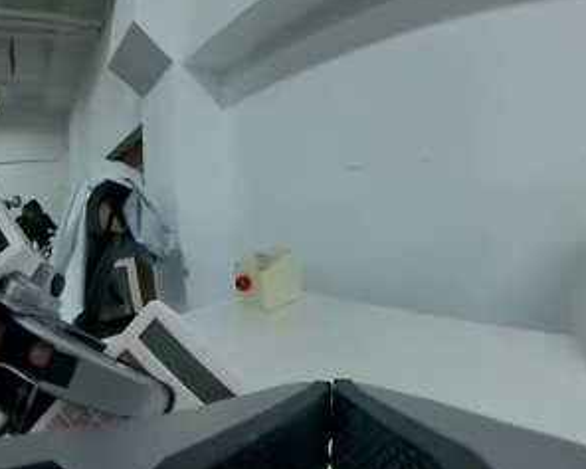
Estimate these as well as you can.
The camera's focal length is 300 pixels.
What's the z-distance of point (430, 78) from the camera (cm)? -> Around 51.7 cm
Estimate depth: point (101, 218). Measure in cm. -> Around 69.1 cm
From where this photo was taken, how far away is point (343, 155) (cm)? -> Around 70.6 cm
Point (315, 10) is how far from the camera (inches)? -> Around 27.3 in
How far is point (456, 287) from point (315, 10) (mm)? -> Around 781 mm
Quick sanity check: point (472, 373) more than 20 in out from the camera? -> No
